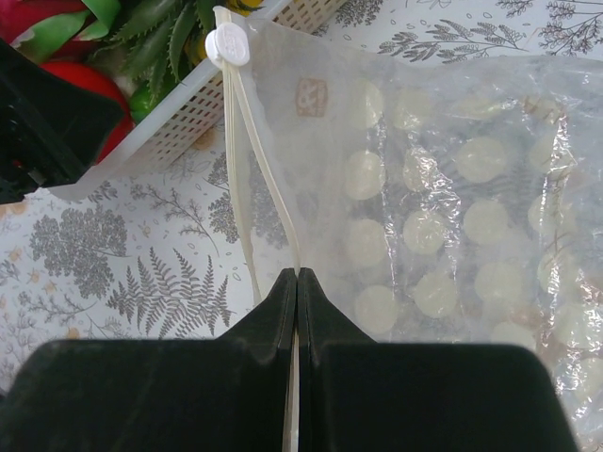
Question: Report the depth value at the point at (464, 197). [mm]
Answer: 289 millimetres.

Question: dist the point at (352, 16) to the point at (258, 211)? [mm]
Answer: 191 millimetres.

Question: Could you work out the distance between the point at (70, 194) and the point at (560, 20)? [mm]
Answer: 392 millimetres.

